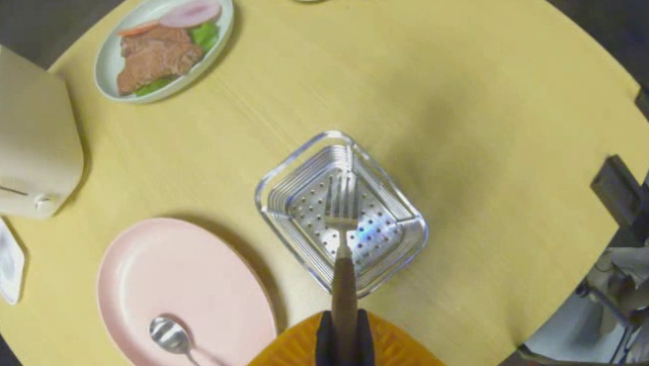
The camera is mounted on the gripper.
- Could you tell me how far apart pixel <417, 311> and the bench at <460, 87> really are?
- ~258 mm
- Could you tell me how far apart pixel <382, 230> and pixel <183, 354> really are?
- ~246 mm
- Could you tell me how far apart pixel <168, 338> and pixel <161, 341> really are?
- ~11 mm
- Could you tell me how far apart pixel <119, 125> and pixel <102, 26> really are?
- ~254 mm
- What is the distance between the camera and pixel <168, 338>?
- ~258 mm
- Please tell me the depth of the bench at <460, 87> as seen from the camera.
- ~304 mm
